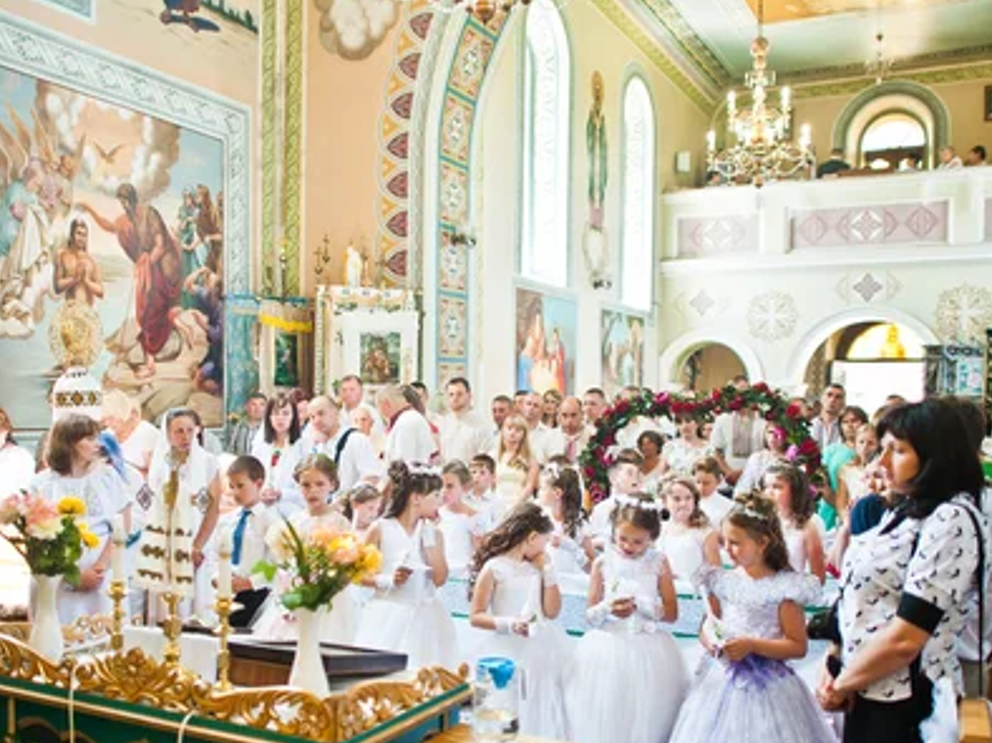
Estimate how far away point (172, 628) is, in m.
3.29
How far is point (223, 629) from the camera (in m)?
3.12
